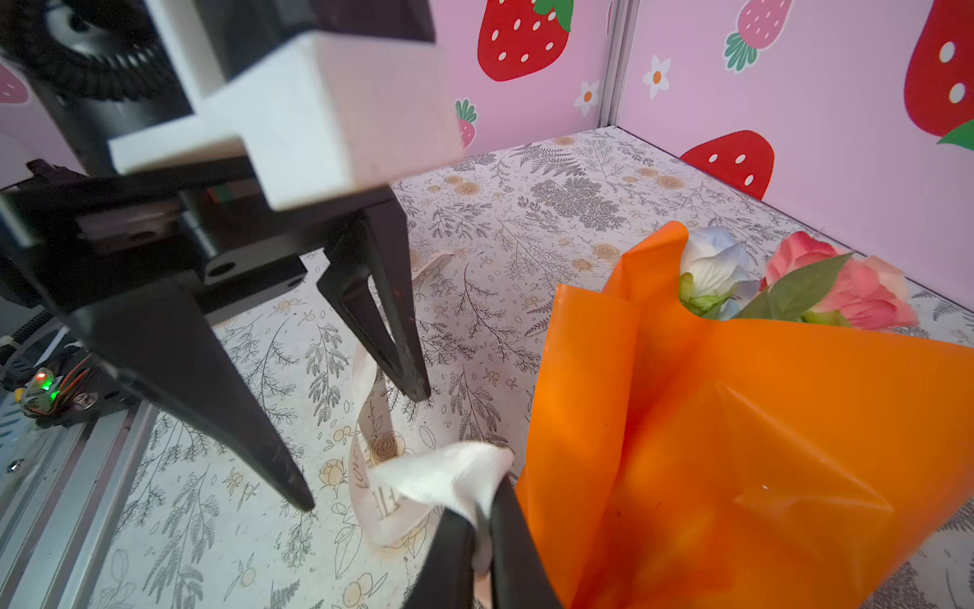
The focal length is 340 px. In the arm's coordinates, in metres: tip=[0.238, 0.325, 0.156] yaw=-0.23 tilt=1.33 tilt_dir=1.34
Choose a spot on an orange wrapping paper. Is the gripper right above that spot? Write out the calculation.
Orange wrapping paper: pixel (752, 458)
Going straight down, the gripper lands at: (477, 491)
Offset right in the picture ≈ 0.126 m
Offset up in the picture ≈ 0.035 m
Picture right, in the arm's axes = (cos(yaw), sin(yaw)) = (cos(-0.23), sin(-0.23)) = (0.974, -0.228)
Picture up, in the arm's axes = (-sin(yaw), cos(yaw)) = (0.228, 0.974)
Move = offset right × picture right + offset up × picture up = 0.126 × (0.974, -0.228) + 0.035 × (0.228, 0.974) = (0.131, 0.005) m
New position = tip + move = (0.238, 0.325) + (0.131, 0.005) = (0.369, 0.330) m
Length of the move = √(0.131² + 0.005²) = 0.131 m
Lined up (within 0.02 m)? 0.131 ≥ 0.02, so no
